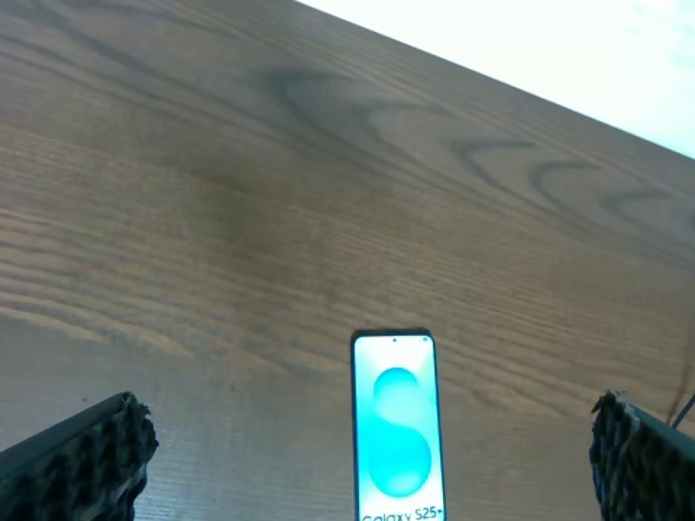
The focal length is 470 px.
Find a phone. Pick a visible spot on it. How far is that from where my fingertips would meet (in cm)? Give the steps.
Where the fingertips would meet: pixel (372, 427), depth ≈ 9.5 cm
Phone: pixel (394, 356), depth ≈ 39.7 cm
Forward = object depth − fingertip depth = 39.7 − 9.5 = 30.2 cm
Right of the fingertips ≈ 1.5 cm
Down from the fingertips ≈ 4.7 cm
Total distance = √(forward² + right² + down²) = √(30.2² + 1.5² + 4.7²) = 30.6 cm
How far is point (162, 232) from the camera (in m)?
0.366
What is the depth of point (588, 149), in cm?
54.9
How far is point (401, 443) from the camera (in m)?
0.382
